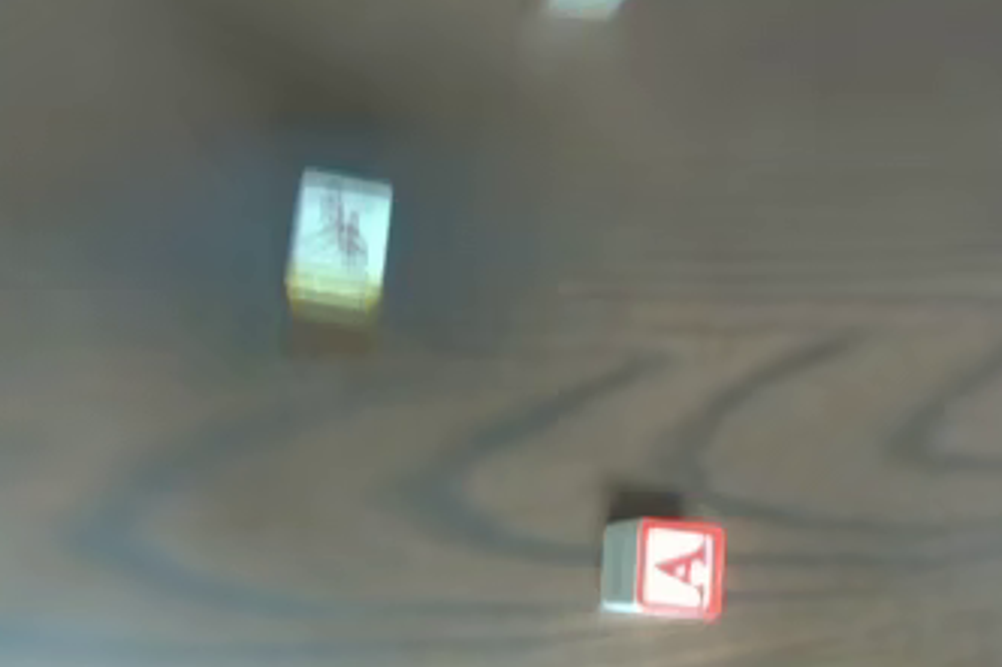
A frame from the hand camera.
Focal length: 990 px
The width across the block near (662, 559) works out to 3.9 cm.
